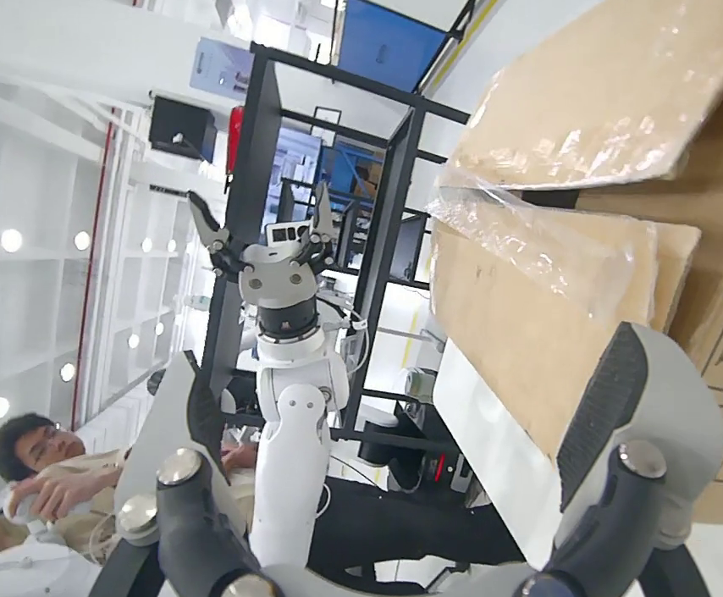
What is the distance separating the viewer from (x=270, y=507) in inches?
19.22

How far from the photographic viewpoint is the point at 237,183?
84.8 cm

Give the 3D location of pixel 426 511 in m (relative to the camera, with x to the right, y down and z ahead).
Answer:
(0.153, 0.526, 0.978)

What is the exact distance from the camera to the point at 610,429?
7.4 centimetres

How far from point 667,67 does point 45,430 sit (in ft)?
5.09

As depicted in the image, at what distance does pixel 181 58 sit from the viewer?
3.46 m

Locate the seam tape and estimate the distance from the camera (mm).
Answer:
(532, 245), 214 mm

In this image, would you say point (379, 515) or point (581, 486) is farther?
point (379, 515)

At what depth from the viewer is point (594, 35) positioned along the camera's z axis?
0.21 m

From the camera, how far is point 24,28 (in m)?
3.39

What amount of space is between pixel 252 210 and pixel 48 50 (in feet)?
12.34

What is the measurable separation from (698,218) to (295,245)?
35.8 cm

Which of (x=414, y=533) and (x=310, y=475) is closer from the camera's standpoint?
(x=310, y=475)

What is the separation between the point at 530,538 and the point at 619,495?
0.47m

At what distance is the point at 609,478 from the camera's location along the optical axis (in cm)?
6.4

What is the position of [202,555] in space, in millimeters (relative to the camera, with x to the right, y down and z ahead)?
(-25, 42, 68)

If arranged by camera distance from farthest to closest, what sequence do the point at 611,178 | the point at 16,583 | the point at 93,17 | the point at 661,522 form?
the point at 93,17 > the point at 16,583 > the point at 611,178 > the point at 661,522

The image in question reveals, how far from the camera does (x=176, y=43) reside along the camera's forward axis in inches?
135.02
